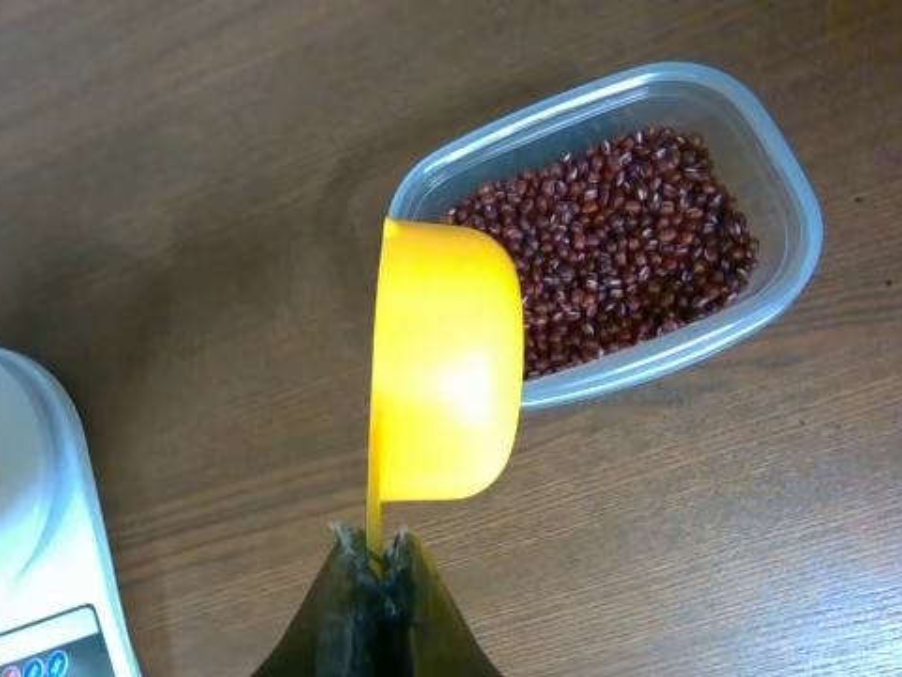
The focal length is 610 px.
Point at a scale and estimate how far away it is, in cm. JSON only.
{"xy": [10, 617], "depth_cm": 31.1}
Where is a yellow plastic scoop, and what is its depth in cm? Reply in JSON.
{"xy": [450, 299], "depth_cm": 10.3}
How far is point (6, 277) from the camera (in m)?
0.383
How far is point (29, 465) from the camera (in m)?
0.311
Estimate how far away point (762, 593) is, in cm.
26.9
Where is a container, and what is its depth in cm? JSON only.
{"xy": [686, 96], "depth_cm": 25.2}
